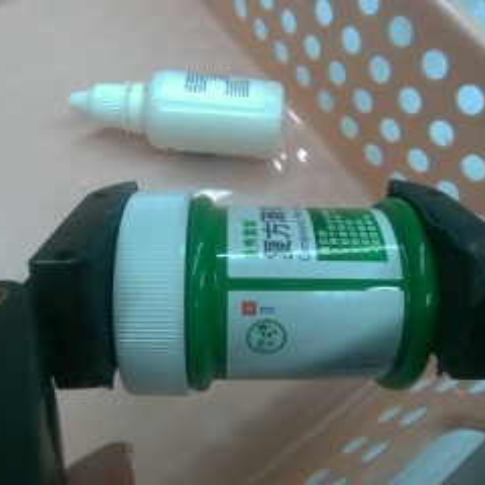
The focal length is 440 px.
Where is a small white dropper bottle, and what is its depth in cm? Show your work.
Pixel: (197, 100)
Edges: (69, 101), (282, 120)
Apparent span = √((282 - 69)² + (120 - 101)²) = 214 px
True span ≈ 8.4 cm
Depth = focal length · true span / apparent span = 440 · 8.4 / 214 = 17.3 cm
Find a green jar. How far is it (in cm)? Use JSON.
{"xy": [287, 294], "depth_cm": 7.0}
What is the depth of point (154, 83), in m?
0.164
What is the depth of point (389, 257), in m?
0.072
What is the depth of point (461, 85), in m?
0.125
